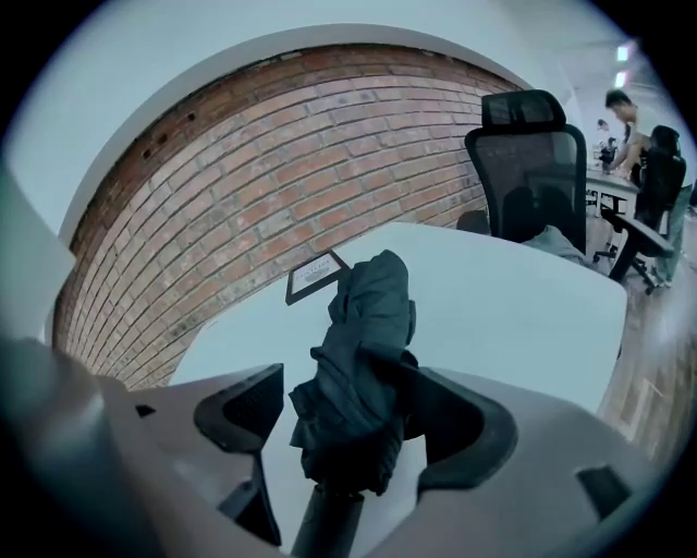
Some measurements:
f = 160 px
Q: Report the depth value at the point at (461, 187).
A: 58.2 centimetres
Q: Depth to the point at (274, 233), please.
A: 46.7 centimetres
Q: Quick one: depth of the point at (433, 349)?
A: 14.7 centimetres
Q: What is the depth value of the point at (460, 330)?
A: 14.7 centimetres
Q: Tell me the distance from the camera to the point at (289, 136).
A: 36.9 centimetres
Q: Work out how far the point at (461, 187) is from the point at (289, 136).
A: 70.3 centimetres
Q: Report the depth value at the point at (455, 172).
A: 54.7 centimetres
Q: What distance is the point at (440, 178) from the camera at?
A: 54.0 centimetres
